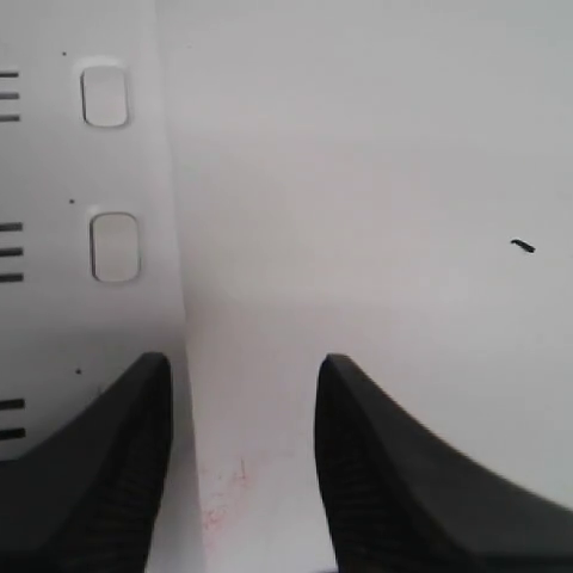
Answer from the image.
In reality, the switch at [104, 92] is 1.2 centimetres wide.
